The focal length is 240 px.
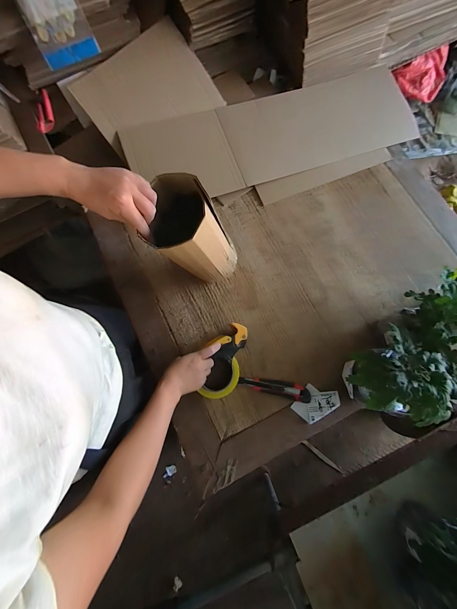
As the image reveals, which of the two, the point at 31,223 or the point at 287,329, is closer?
the point at 287,329

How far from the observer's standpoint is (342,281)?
0.675 metres

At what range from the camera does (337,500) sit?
668 mm

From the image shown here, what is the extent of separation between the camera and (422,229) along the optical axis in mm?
707

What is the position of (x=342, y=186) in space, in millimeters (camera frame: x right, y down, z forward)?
(349, -363, 742)

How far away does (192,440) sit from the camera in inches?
22.99

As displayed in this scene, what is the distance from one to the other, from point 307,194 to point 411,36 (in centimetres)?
78.3

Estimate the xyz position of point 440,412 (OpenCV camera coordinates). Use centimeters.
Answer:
(35.6, 18.1, 40.6)

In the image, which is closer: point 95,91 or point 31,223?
point 95,91

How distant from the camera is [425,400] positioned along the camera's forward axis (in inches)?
16.38

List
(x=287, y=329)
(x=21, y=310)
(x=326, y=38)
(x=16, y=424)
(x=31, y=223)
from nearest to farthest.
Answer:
(x=16, y=424), (x=21, y=310), (x=287, y=329), (x=326, y=38), (x=31, y=223)

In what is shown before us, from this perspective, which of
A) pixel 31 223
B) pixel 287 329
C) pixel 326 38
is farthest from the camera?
pixel 31 223

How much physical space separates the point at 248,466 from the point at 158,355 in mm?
340

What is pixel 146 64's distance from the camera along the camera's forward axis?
2.375 ft

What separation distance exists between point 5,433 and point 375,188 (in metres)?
0.943

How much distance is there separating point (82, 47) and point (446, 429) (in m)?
1.489

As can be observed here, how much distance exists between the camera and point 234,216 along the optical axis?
2.391 ft

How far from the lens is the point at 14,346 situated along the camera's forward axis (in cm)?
18.7

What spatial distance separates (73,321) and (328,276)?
61.3 centimetres

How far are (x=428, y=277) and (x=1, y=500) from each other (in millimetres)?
876

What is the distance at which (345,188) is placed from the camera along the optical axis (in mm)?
741

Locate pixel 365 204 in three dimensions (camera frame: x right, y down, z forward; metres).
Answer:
(0.413, -0.300, 0.728)
